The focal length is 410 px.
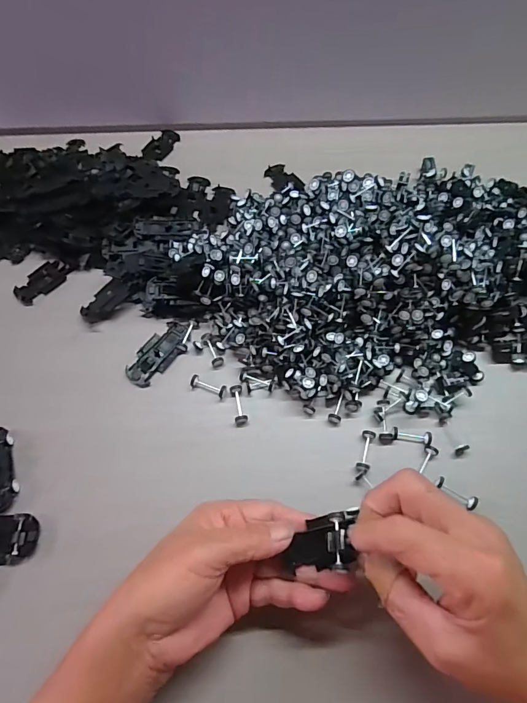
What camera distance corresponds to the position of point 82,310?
0.377 metres

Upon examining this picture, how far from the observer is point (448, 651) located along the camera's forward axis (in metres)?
0.194

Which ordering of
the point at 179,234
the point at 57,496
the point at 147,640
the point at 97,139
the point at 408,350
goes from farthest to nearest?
the point at 97,139
the point at 179,234
the point at 408,350
the point at 57,496
the point at 147,640

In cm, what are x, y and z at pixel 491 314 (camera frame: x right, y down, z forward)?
(20.0, -3.2, 36.1)

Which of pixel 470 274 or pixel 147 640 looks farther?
pixel 470 274

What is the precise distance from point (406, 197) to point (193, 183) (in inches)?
9.07

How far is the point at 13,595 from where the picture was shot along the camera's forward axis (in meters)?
0.282

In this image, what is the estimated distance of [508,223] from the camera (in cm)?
37.5

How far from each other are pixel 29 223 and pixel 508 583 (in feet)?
1.514

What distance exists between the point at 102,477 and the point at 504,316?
0.361 meters

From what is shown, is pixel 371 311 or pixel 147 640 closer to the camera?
pixel 147 640

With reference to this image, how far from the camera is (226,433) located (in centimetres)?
33.5

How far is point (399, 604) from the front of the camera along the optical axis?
0.210 meters

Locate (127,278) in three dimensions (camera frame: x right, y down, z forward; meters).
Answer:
(-0.127, -0.068, 0.384)

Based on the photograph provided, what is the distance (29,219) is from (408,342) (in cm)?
37.7

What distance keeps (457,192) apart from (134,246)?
0.323 meters

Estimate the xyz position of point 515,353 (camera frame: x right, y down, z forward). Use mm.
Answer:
(225, 2, 368)

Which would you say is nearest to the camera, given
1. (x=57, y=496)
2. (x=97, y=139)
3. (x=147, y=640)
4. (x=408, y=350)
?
(x=147, y=640)

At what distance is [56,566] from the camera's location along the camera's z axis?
29.3cm

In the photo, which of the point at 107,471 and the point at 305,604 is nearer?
the point at 305,604

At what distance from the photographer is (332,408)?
0.346m

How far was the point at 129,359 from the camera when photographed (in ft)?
1.178

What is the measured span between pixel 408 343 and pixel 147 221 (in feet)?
0.909
